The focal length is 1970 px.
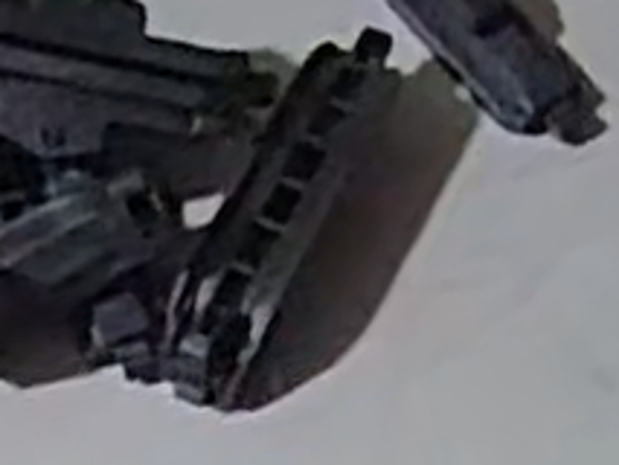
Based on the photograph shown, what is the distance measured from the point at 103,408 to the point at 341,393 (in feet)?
0.14

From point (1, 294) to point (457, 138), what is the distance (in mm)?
91

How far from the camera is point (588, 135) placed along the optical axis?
1.226 ft

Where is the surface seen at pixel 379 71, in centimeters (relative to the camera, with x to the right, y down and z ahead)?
(1.3, -3.0, 36.7)

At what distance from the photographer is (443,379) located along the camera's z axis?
13.96 inches

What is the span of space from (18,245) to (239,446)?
0.05 meters

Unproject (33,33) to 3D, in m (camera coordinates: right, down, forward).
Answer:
(-0.049, -0.035, 0.354)

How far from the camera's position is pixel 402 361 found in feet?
1.17

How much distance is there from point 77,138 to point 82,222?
16 mm

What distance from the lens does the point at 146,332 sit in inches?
13.89

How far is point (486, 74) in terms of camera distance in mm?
375

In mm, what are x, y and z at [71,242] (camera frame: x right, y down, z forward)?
(-41, 2, 346)

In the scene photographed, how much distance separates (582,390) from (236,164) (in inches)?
2.93

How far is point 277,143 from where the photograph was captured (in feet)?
1.18

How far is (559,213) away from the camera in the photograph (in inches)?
14.46

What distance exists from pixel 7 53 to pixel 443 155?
0.08 m

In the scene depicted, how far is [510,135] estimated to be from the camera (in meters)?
0.37

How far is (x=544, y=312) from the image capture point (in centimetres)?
35.9
